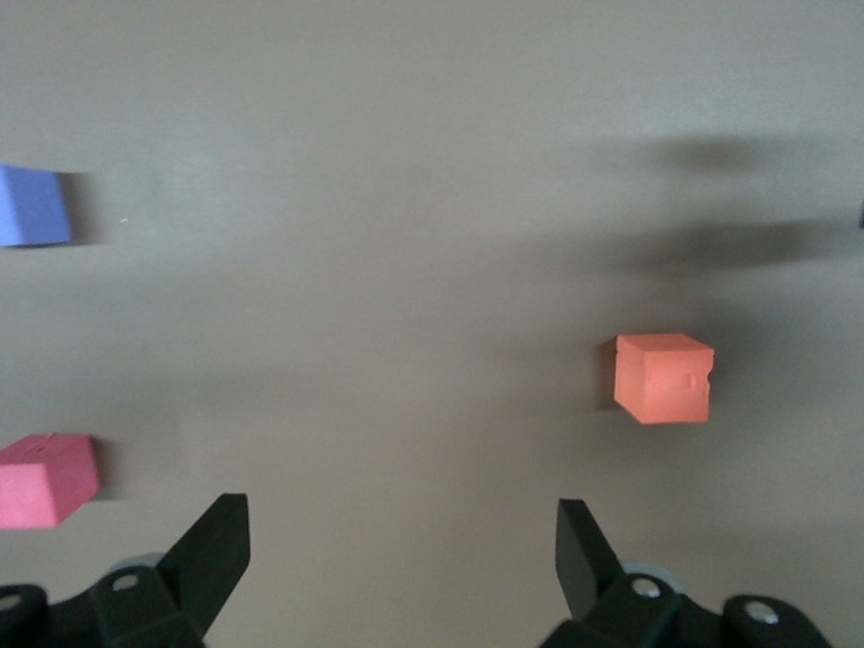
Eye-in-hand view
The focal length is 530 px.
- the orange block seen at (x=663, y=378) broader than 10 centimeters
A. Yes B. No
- B
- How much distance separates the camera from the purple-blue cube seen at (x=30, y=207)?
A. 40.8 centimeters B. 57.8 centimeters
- A
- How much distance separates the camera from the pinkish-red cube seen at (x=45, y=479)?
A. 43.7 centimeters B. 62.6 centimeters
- A
